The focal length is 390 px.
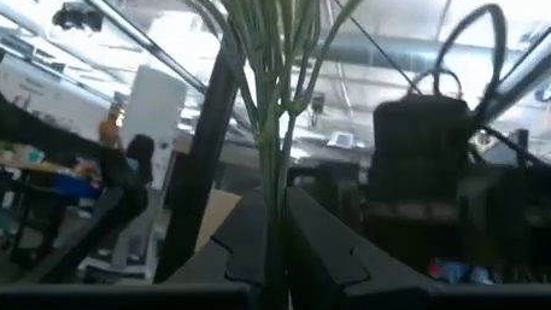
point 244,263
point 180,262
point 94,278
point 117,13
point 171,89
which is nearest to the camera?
point 244,263

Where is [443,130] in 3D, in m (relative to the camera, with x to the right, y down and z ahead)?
(0.111, -0.017, 0.275)

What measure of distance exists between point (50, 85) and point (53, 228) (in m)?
1.70

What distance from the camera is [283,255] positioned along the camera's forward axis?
0.10 meters

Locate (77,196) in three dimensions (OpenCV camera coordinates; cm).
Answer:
(-168.1, 35.1, 318.7)

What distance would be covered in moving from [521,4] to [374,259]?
346.4 cm

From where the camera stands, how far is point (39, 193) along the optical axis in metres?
3.19

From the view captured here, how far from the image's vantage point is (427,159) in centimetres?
26.9

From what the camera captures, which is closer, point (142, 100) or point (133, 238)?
point (133, 238)

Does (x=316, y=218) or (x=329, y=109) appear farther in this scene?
(x=329, y=109)

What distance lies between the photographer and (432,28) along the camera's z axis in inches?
132.89

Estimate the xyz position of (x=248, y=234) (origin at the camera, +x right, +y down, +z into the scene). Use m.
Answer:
(-0.005, 0.016, 0.078)

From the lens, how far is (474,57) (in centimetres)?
327.8

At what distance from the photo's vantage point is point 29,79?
3885 mm

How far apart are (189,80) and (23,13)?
1829mm

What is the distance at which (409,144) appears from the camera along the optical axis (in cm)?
27.6

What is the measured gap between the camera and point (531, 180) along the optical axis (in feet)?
0.77

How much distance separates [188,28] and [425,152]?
13.118 ft

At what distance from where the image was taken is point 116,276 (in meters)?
2.68

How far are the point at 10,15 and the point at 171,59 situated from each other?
5.626 ft

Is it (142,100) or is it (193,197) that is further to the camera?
(142,100)

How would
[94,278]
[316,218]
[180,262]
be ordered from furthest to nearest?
[94,278]
[180,262]
[316,218]

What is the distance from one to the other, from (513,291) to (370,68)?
3.99m
